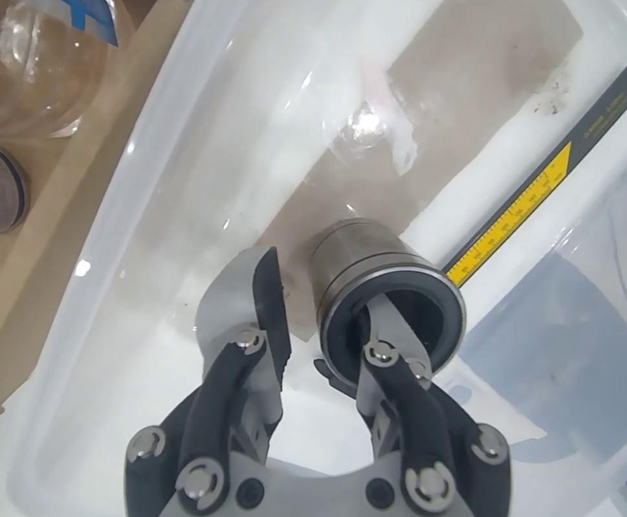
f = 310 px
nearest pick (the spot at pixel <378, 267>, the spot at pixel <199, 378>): the spot at pixel <378, 267>
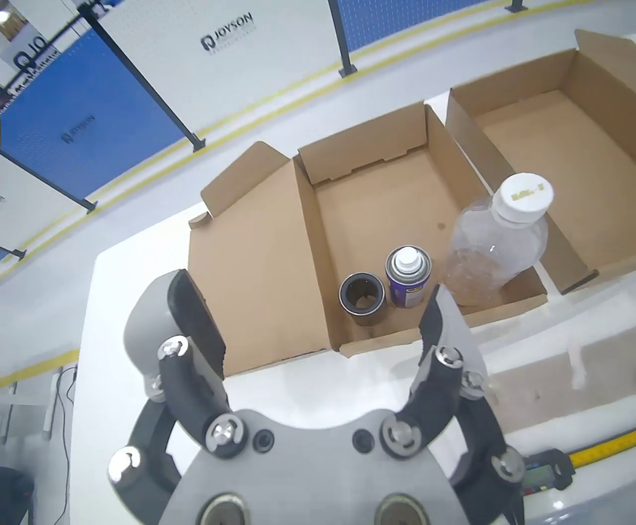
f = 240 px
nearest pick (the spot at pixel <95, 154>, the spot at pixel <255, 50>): the spot at pixel <255, 50>
